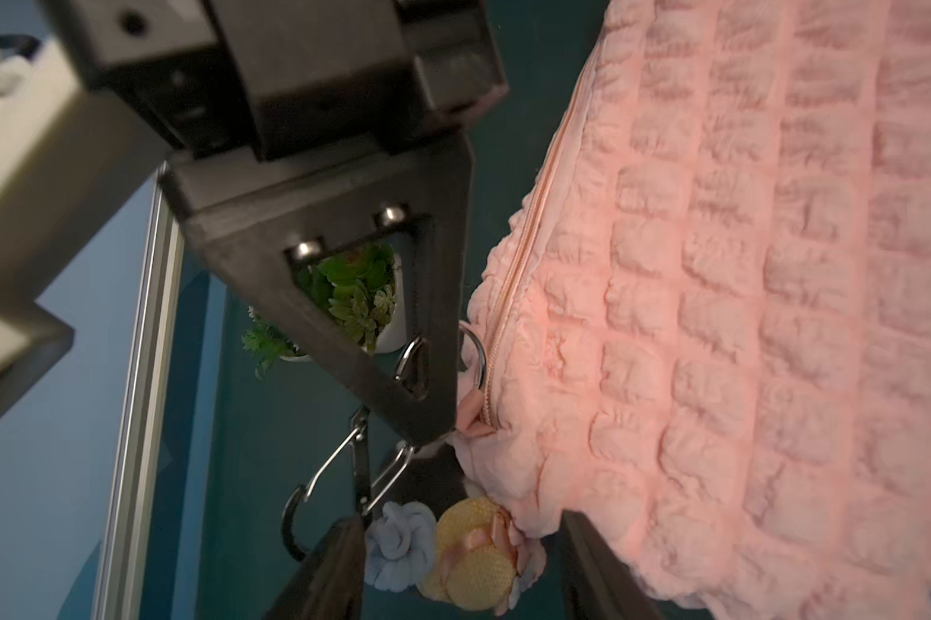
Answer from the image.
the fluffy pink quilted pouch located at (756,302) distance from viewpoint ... 15 centimeters
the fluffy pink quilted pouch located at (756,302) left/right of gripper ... Right
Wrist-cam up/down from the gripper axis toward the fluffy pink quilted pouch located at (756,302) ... Up
